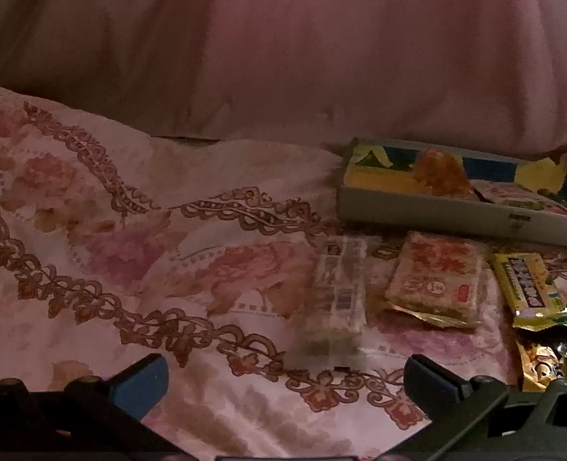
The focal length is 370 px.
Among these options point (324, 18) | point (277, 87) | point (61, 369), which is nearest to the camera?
point (61, 369)

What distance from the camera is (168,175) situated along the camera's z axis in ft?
1.550

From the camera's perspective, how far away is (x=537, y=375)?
0.600ft

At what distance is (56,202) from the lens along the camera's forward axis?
0.341 meters

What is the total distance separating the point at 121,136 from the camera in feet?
1.528

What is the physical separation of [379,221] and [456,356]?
163 mm

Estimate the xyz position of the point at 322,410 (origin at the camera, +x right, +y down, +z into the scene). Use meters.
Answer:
(0.022, 0.099, 0.186)

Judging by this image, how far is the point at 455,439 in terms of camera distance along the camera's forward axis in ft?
0.193

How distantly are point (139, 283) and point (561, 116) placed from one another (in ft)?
2.190

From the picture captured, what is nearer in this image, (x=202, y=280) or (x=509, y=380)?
(x=509, y=380)

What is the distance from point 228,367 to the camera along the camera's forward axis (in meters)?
0.207

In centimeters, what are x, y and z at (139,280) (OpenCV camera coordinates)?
(-13.4, 4.4, 32.2)

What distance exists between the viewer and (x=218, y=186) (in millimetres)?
432

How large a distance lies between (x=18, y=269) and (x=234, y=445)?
0.280 metres

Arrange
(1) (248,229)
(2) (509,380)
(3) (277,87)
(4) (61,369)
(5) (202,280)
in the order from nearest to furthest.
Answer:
(2) (509,380) → (4) (61,369) → (5) (202,280) → (1) (248,229) → (3) (277,87)

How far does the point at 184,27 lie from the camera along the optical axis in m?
0.620

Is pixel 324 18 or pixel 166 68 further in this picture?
pixel 166 68

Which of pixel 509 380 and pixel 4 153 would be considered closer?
pixel 509 380

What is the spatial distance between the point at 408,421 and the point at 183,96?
0.687 m

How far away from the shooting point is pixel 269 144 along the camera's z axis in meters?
0.523

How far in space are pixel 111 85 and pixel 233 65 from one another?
299mm

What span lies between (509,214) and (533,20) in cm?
38.8

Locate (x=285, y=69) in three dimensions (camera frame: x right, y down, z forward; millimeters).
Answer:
(4, -299, 640)
